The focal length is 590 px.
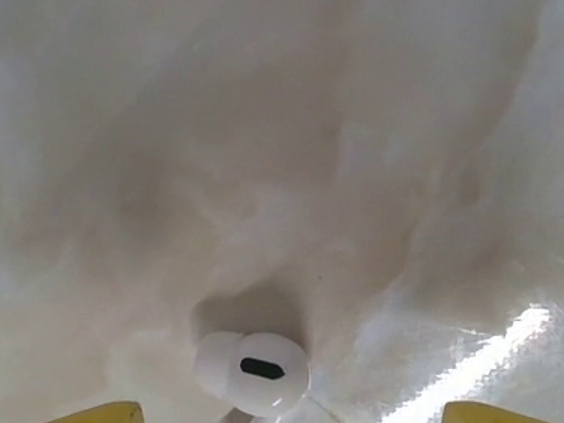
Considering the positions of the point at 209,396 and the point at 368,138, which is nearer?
the point at 368,138

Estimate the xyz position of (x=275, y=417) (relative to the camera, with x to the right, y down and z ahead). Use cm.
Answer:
(-0.1, 4.3, 12.4)

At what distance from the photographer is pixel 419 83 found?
100 mm

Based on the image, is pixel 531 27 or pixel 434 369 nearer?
pixel 531 27

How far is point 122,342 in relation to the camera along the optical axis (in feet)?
0.403

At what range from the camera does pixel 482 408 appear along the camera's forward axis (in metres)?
0.085

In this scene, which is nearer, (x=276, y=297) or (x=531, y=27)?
(x=531, y=27)

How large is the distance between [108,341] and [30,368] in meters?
0.020

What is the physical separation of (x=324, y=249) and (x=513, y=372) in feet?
0.146

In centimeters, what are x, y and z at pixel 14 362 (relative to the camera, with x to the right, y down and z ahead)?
(-5.8, 3.3, 12.8)

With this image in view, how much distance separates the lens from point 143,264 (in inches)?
4.60

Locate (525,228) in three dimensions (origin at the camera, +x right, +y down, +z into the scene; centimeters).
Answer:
(4.4, 0.3, 10.5)

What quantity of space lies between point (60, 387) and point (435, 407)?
0.261 feet

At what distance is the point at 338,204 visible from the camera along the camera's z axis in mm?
108

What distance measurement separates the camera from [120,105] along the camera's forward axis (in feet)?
0.353

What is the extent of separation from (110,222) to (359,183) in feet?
0.159

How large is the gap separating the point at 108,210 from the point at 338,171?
45 millimetres

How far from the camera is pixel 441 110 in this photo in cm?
10.1

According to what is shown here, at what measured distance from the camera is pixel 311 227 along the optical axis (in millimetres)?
110

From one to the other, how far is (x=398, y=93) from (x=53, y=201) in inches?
2.69

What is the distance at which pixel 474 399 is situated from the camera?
0.385 ft
